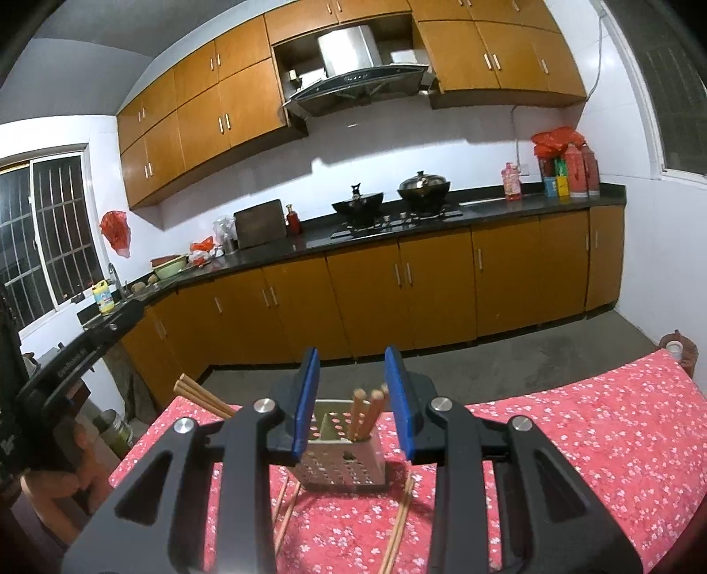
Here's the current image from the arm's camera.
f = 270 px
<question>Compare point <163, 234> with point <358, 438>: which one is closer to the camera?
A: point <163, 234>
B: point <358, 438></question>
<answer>B</answer>
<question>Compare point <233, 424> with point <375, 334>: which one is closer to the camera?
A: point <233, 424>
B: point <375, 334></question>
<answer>A</answer>
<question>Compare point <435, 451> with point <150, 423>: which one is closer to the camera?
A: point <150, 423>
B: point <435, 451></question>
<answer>B</answer>
